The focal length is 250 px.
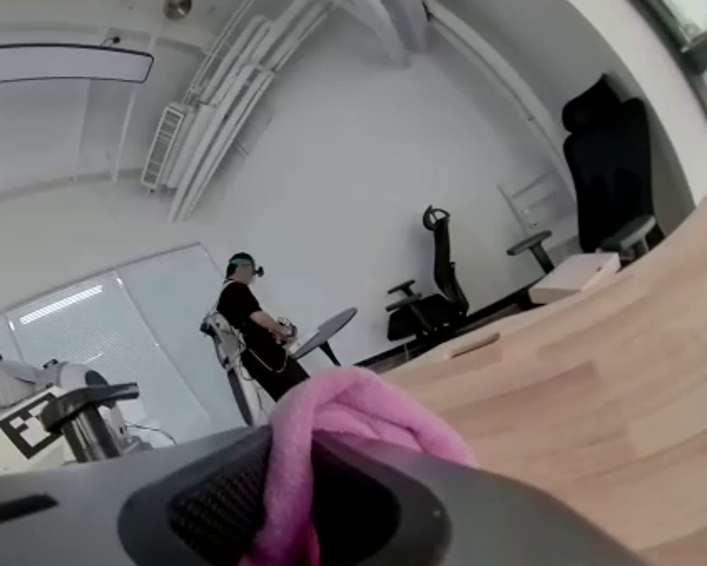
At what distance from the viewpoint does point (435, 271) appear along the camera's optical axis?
1912 mm

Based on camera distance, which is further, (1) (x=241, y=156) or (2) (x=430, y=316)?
(1) (x=241, y=156)

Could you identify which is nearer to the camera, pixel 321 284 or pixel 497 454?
pixel 497 454

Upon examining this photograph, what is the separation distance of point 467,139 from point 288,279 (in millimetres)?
2064

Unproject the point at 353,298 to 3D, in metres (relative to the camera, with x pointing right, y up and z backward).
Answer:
(0.003, -0.143, -2.437)

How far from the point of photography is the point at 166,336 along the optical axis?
1887 mm

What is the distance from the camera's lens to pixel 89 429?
0.090 m

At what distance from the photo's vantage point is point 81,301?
4.483 ft

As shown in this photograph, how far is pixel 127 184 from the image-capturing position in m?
2.146

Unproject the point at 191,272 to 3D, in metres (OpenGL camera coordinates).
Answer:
(-1.762, 0.139, -2.397)

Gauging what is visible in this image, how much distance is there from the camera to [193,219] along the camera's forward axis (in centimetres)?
270.6

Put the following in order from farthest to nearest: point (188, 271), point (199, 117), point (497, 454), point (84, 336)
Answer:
point (188, 271), point (199, 117), point (84, 336), point (497, 454)

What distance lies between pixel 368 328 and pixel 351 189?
1290 millimetres

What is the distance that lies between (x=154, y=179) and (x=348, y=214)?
1.961m

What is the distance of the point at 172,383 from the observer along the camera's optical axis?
1.741 m

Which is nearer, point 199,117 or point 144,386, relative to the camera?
point 144,386

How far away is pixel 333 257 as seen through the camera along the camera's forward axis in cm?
240.0

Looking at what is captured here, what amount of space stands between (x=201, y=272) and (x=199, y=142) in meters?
1.399

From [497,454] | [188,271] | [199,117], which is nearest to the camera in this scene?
[497,454]

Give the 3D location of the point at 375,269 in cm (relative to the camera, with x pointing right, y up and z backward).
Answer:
(19.4, 11.9, -228.9)

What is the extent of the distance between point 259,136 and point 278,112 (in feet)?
1.017

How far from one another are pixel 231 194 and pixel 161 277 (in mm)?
1251

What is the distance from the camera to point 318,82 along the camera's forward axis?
195.5 cm
